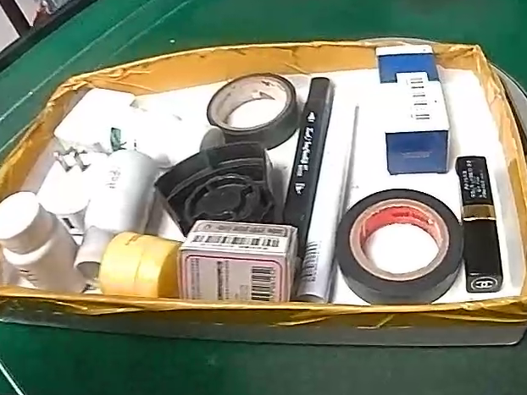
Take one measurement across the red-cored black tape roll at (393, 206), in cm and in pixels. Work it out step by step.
True size ≈ 6.0 cm
Edge pixels: (335, 246), (463, 246)
Apparent size = 463 - 335 = 128 px
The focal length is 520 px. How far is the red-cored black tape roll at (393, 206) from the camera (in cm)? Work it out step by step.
Distance = focal length * true size / apparent size = 520 * 6.0 / 128 = 24.4 cm
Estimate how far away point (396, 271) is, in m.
0.24
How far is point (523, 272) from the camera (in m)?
0.20
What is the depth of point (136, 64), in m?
0.34
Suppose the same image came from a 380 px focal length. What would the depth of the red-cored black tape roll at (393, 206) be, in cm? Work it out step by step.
Distance = focal length * true size / apparent size = 380 * 6.0 / 128 = 17.8 cm
